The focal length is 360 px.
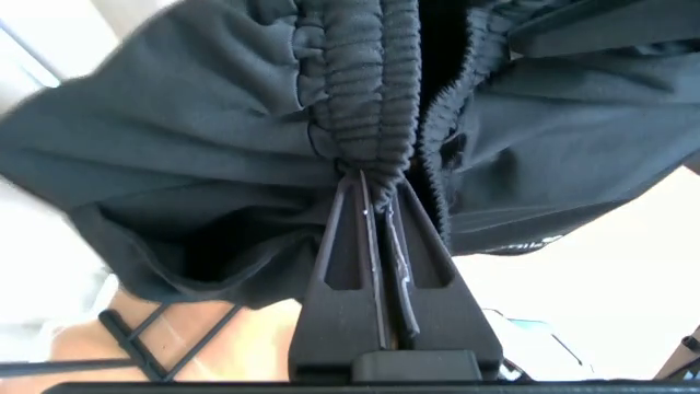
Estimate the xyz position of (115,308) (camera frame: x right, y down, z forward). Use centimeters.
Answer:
(-70.3, 33.4, 107.0)

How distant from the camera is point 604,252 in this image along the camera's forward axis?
1162mm

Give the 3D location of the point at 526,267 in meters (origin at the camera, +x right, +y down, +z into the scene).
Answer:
(0.570, 0.220, 1.120)

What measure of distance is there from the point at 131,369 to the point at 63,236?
44.6 centimetres

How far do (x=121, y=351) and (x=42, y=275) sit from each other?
333 mm

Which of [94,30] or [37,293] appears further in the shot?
[37,293]

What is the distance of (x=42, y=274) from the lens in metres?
0.817

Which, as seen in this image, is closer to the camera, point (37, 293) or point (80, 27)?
point (80, 27)

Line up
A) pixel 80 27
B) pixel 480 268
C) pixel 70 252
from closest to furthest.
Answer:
pixel 80 27 → pixel 70 252 → pixel 480 268

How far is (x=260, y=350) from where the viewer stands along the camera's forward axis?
1.024 meters

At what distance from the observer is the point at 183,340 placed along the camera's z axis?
3.400 feet

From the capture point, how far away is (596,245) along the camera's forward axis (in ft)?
3.851

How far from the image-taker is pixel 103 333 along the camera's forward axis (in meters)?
1.038

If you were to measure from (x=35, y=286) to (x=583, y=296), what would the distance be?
5.003 ft

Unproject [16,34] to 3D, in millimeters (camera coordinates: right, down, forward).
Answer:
(-424, -211, 454)

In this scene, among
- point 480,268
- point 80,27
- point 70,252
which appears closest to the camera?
point 80,27

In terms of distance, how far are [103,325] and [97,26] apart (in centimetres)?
86.8

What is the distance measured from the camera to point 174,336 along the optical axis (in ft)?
3.415

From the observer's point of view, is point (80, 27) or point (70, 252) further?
point (70, 252)

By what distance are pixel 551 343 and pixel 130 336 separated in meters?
1.139

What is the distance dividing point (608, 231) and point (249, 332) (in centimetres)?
123.4

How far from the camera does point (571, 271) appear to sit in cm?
115.1

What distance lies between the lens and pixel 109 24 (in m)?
0.589
